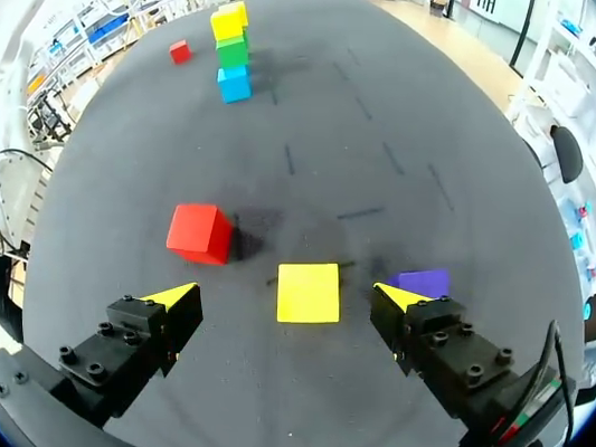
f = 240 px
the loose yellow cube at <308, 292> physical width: 0.030 meters
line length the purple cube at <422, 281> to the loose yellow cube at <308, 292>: 0.060 meters
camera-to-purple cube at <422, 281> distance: 0.106 meters
